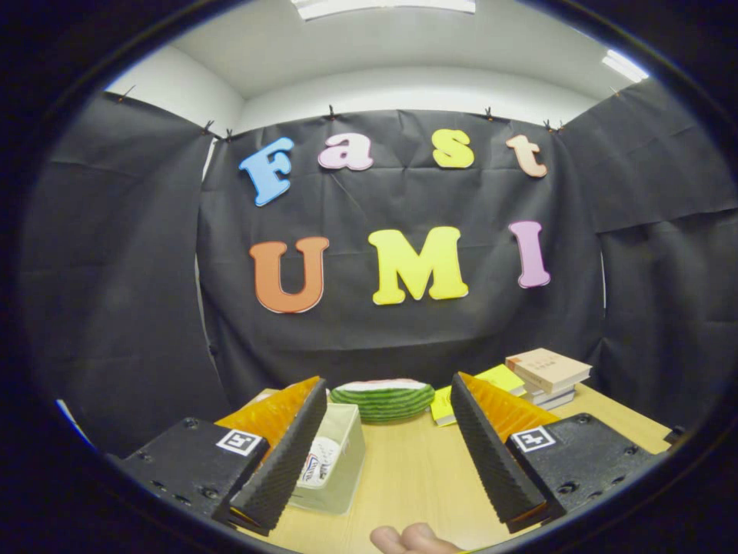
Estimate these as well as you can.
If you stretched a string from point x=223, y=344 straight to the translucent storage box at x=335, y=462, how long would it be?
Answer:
Roughly 0.887 m in a straight line.
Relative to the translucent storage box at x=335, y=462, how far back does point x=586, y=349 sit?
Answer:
Close to 0.491 m.
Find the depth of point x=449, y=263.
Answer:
Looks like 0.893 m.
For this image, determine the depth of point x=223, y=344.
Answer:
About 0.923 m from the camera.
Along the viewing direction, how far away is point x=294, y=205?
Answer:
0.981 m or so.
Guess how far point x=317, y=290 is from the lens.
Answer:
The depth is 0.924 m.
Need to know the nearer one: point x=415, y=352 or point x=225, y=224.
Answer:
Point x=415, y=352, by the look of it.
